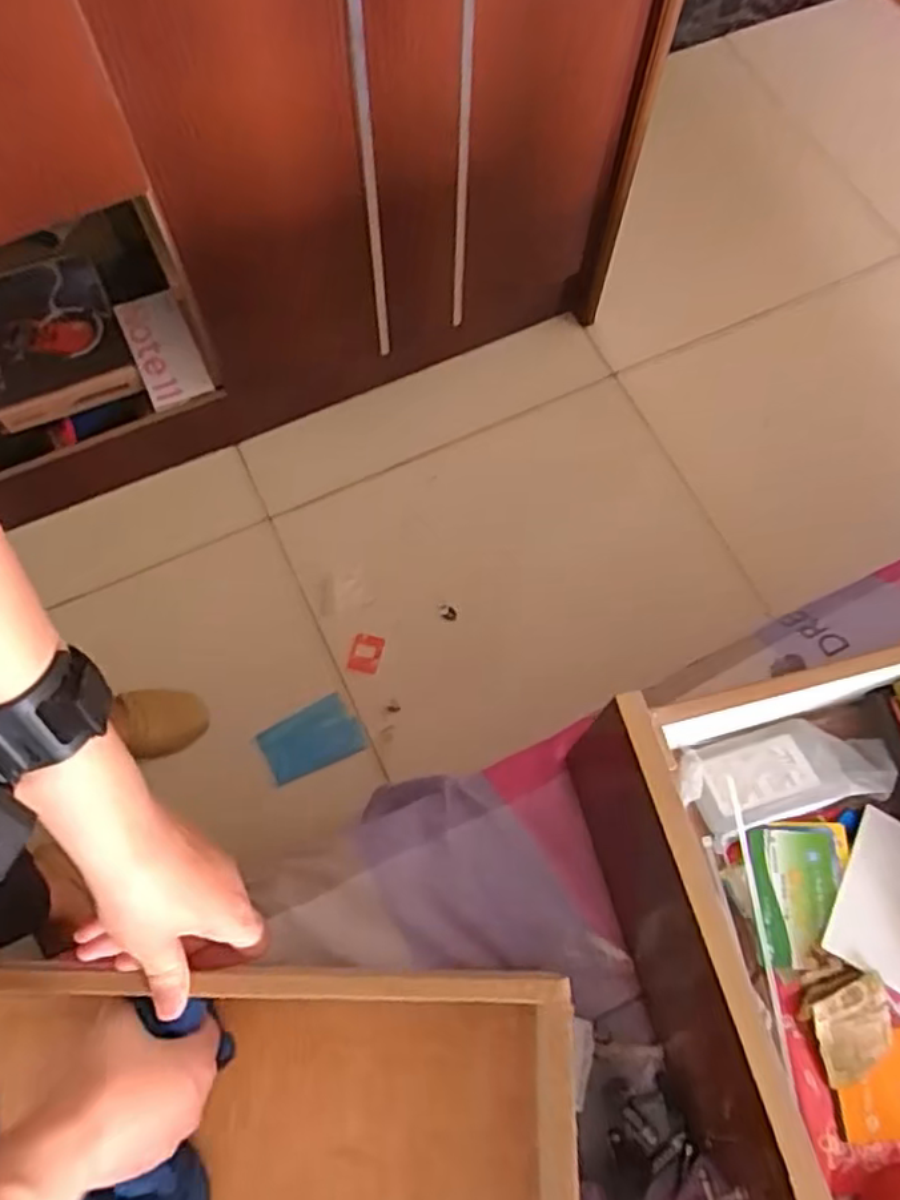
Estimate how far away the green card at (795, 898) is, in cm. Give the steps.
Edges: (777, 825), (803, 969)
Physical size ≈ 9.6 cm
Apparent size = √((803 - 777)² + (969 - 825)²) = 146 px
Focal length ≈ 800 px
Depth = focal length × physical size / apparent size = 800 × 9.6 / 146 = 52.6 cm
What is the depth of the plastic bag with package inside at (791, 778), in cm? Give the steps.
Edges: (694, 801), (889, 754)
Physical size ≈ 14.0 cm
Apparent size = √((889 - 694)² + (801 - 754)²) = 201 px
Depth = focal length × physical size / apparent size = 800 × 14.0 / 201 = 55.7 cm
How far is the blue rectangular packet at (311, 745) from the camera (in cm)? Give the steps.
Edges: (265, 764), (357, 718)
Physical size ≈ 14.0 cm
Apparent size = √((357 - 265)² + (764 - 718)²) = 103 px
Depth = focal length × physical size / apparent size = 800 × 14.0 / 103 = 108.7 cm
